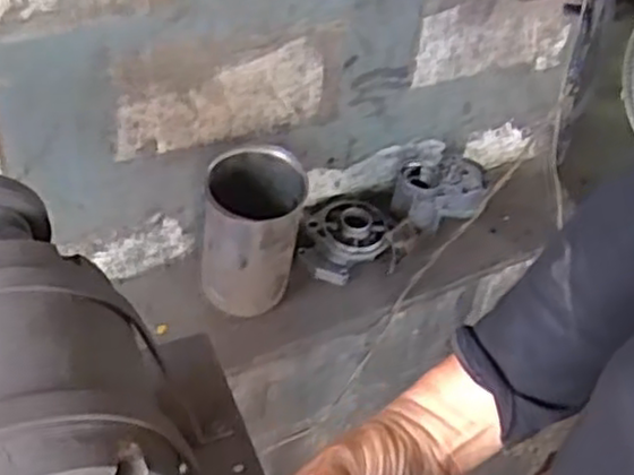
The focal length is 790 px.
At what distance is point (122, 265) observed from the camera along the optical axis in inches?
41.74

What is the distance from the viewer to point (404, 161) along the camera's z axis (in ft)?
3.967

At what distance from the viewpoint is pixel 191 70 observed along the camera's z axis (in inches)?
36.40

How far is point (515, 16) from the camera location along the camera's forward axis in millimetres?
1139

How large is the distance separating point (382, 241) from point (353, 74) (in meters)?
0.239

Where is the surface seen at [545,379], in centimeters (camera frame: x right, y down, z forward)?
(13.3, 8.3, 45.7)

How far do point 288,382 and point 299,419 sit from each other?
0.099m

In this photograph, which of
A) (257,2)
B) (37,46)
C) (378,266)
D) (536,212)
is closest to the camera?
(37,46)

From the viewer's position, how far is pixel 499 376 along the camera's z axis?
1.517 feet

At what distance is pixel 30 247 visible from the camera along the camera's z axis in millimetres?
489

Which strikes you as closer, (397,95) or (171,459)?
(171,459)

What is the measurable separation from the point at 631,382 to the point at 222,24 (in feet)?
2.273

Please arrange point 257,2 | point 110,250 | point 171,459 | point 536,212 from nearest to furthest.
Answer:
1. point 171,459
2. point 257,2
3. point 110,250
4. point 536,212

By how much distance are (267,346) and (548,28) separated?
64.4 centimetres

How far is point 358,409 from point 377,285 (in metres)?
0.224

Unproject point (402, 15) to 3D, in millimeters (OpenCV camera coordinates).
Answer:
(111, -288, 1019)

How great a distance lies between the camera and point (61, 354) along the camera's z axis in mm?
437

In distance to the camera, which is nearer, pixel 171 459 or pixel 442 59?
pixel 171 459

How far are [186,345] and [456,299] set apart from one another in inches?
22.30

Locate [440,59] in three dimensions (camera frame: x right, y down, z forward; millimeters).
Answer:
(176, -253, 1114)

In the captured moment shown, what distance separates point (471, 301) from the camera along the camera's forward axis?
120.2 centimetres

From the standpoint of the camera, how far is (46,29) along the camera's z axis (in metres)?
0.804

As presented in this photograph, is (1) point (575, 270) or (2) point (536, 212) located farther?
(2) point (536, 212)
